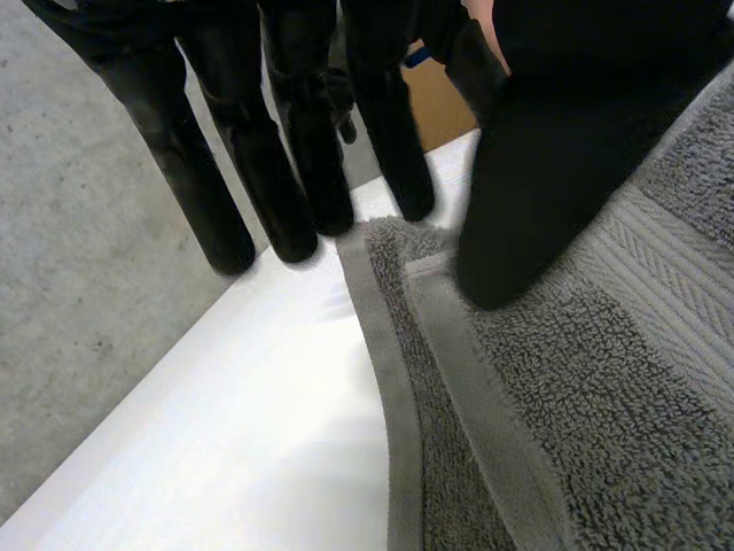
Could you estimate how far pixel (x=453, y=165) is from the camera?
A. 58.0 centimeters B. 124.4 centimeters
A
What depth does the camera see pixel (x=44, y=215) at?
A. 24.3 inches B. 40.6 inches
A
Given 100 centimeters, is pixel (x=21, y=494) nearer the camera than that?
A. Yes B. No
A
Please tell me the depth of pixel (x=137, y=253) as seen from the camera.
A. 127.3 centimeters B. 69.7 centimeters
B
